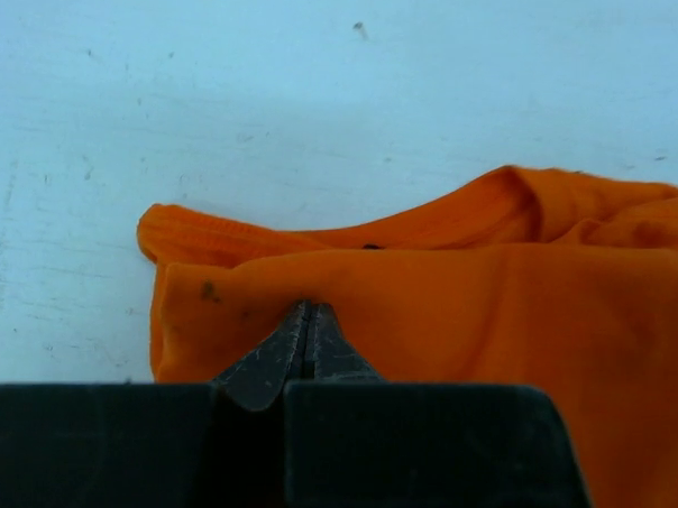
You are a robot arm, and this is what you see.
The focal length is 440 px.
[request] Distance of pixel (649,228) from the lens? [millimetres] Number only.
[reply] 178
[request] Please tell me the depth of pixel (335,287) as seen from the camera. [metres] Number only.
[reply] 0.15
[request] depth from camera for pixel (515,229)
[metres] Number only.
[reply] 0.19
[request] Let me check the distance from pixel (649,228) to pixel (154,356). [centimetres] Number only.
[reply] 20
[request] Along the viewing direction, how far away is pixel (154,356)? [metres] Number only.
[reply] 0.16
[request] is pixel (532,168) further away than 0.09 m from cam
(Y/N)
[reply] Y
